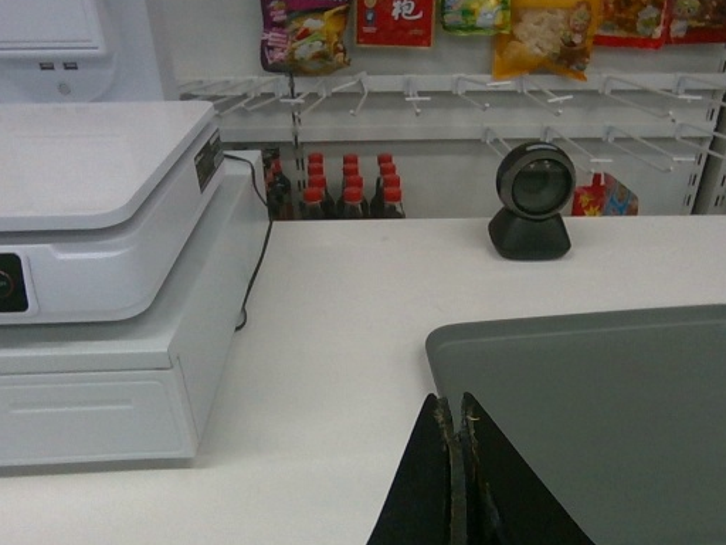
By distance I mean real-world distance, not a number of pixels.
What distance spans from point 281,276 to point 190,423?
28.5cm

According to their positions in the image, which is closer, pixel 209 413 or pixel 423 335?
pixel 209 413

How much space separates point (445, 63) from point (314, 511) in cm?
95.4

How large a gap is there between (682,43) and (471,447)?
1248mm

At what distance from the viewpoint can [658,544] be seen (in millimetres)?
343

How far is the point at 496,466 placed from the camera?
78 millimetres

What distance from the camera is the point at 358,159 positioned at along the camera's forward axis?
47.09 inches

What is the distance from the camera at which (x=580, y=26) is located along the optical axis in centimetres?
103.7

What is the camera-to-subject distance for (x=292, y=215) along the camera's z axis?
3.925 feet

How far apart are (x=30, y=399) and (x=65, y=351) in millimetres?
46

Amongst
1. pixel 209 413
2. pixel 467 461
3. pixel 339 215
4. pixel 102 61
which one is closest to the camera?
pixel 467 461

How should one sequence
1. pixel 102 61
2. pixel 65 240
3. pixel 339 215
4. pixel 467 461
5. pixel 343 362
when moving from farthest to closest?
pixel 339 215
pixel 102 61
pixel 343 362
pixel 65 240
pixel 467 461

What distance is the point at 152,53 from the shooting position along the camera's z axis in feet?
2.05

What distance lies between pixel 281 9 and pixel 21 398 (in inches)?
34.19

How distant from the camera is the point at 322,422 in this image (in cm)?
45.2

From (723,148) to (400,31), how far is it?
2.474 feet

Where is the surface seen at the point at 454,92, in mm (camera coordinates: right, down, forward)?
(184, -361, 1141)

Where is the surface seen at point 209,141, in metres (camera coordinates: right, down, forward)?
(-0.140, -0.121, 0.534)

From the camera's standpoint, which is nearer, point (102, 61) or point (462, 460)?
point (462, 460)

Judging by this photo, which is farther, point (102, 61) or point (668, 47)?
point (668, 47)

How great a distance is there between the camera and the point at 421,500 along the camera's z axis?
2.83 inches

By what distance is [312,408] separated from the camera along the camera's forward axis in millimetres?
466

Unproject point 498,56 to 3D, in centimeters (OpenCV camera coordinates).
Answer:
(26.1, -41.8, 109.1)
